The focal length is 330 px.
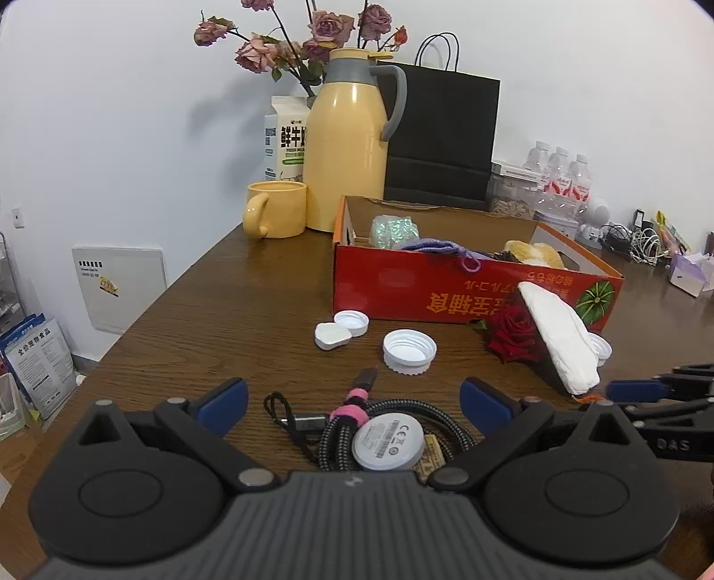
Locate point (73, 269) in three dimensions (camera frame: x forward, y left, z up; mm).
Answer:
(878, 1013, 102)

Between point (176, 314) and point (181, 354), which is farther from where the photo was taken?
point (176, 314)

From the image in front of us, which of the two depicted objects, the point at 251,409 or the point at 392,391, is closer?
the point at 251,409

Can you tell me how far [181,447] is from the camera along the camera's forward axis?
0.072 meters

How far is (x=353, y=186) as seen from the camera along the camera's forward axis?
50.4cm

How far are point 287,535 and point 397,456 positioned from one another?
126mm

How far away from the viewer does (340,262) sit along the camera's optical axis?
11.04 inches

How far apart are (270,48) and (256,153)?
0.310 meters

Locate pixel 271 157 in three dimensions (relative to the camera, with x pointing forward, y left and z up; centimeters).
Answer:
(57.3, 15.7, 26.4)

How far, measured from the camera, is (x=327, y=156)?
0.485 metres

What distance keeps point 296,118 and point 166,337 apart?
0.455m

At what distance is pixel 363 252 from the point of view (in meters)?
0.275

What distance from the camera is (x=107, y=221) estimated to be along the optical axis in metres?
0.803

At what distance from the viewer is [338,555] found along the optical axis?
40mm

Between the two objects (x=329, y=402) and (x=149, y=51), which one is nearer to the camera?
(x=329, y=402)

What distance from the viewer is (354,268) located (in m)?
0.283

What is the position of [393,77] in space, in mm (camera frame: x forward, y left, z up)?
(550, -76, 433)

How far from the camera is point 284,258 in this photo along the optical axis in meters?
0.435

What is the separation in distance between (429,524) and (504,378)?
0.756ft

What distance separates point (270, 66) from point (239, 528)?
2.093ft

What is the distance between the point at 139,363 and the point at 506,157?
2.686ft

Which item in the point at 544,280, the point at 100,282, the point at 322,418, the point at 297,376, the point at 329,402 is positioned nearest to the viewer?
the point at 322,418

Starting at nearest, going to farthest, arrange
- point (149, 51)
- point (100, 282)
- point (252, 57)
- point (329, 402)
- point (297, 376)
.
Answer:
point (329, 402) → point (297, 376) → point (252, 57) → point (149, 51) → point (100, 282)
